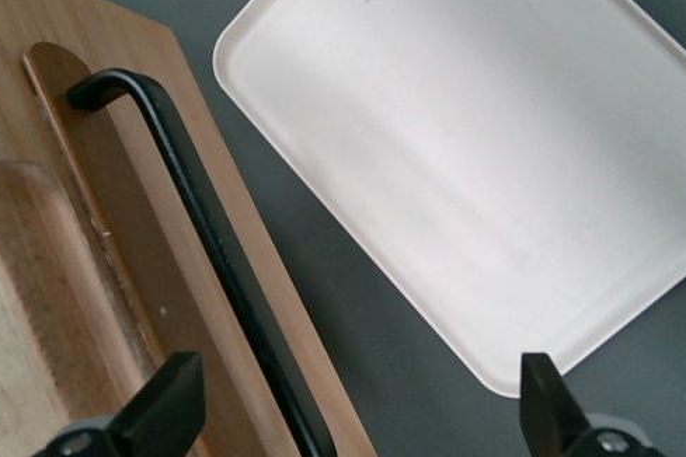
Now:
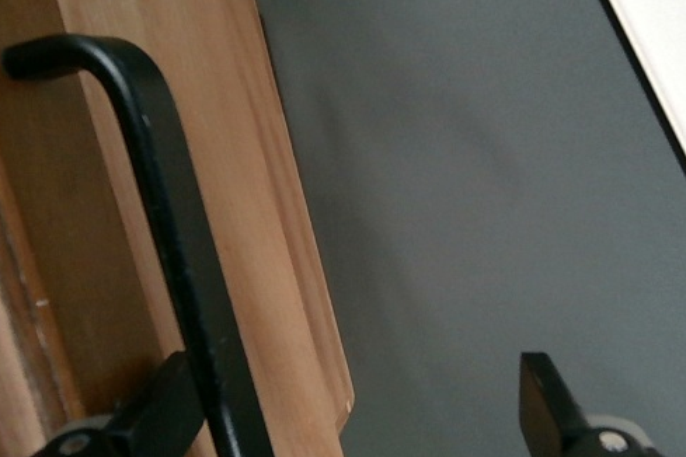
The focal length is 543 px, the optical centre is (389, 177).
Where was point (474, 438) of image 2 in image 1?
out of view
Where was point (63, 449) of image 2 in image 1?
on the gripper
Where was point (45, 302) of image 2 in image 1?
moved
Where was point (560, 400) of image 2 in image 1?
on the gripper
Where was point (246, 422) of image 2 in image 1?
moved
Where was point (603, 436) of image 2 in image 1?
on the gripper
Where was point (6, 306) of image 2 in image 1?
moved
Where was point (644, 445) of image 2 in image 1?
on the gripper
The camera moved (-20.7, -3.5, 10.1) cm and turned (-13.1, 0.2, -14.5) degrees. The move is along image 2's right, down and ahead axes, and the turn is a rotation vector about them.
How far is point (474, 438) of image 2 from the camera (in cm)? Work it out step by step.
Same point in image 1: out of view, so can't triangulate
Depth ≈ 41.5 cm
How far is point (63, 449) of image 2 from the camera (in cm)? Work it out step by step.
Same point in image 1: it moves with the camera, so can't triangulate
Depth ≈ 9.5 cm
